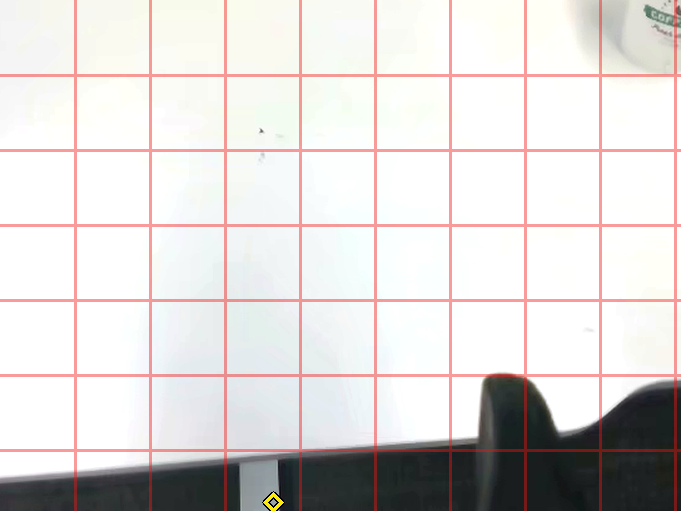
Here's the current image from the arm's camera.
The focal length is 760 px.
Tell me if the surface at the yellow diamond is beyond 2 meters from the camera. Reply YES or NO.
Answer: NO
